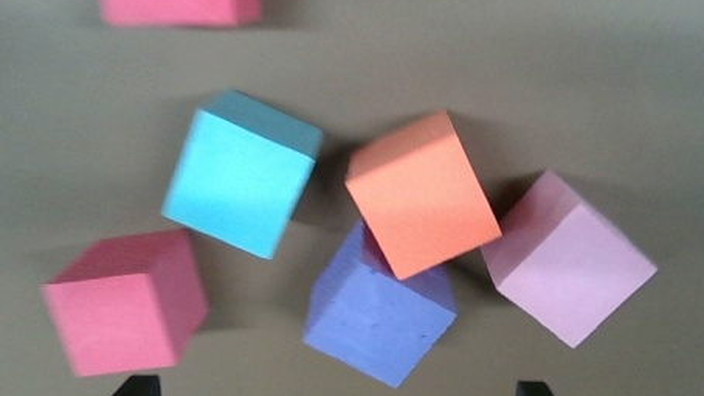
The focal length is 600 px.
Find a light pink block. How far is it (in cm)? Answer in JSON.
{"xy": [563, 263], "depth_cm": 30.9}
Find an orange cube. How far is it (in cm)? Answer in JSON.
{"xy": [414, 188], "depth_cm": 29.6}
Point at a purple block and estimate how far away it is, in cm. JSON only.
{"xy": [374, 320], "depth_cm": 32.3}
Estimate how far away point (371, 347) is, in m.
0.329
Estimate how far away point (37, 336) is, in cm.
39.4
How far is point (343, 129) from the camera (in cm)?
35.0
